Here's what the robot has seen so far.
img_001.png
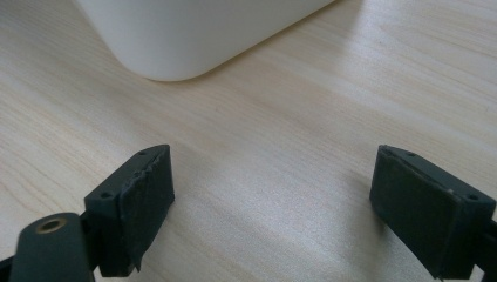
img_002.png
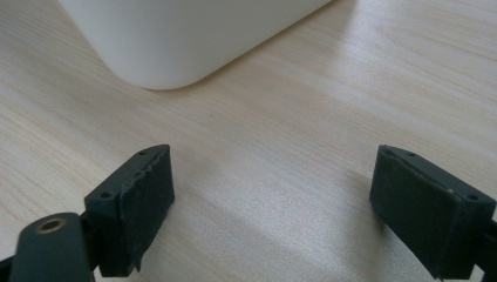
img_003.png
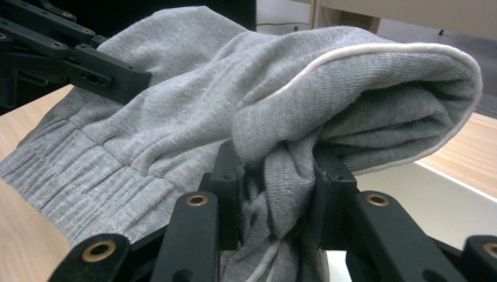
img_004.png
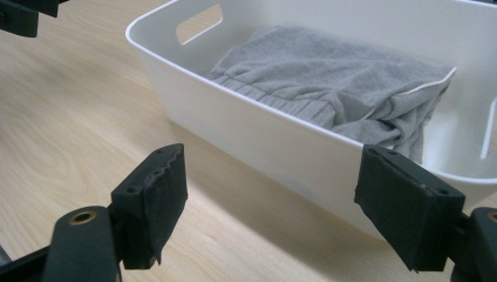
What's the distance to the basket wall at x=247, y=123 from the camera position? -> 16.5 centimetres
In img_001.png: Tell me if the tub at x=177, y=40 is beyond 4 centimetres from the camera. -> yes
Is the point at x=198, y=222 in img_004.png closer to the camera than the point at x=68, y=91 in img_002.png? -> no
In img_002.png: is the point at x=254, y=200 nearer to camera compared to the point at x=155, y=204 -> no
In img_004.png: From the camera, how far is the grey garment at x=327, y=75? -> 23.8 centimetres
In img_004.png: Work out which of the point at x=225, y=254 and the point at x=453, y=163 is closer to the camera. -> the point at x=225, y=254
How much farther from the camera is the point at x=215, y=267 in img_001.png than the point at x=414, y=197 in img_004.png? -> 2.3 centimetres
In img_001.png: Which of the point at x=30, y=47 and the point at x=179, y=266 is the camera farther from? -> the point at x=30, y=47
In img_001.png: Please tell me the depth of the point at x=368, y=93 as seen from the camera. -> 13.0 centimetres
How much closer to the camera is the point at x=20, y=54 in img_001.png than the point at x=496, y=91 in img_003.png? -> 128.1 centimetres
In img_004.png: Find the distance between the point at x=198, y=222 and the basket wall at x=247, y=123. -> 8.9 centimetres
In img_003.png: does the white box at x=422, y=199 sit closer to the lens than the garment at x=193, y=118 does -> no
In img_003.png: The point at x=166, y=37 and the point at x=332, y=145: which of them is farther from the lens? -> the point at x=166, y=37
